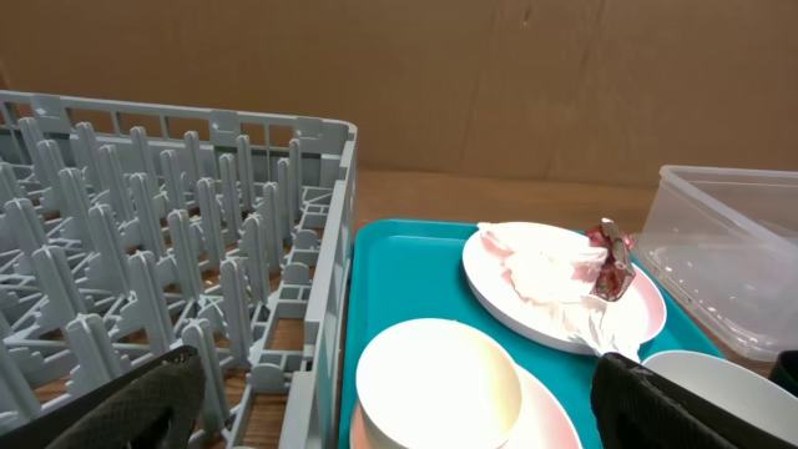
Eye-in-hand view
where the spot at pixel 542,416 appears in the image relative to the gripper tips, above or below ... below
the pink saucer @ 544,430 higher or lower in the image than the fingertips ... lower
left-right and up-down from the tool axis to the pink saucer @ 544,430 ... right by 3 inches and down by 5 inches
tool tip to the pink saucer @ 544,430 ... 7 inches
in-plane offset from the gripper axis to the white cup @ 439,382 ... right by 1 inch and down by 3 inches
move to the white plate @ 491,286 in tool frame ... right by 3 inches, down by 6 inches and forward by 10 inches
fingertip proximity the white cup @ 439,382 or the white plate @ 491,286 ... the white cup
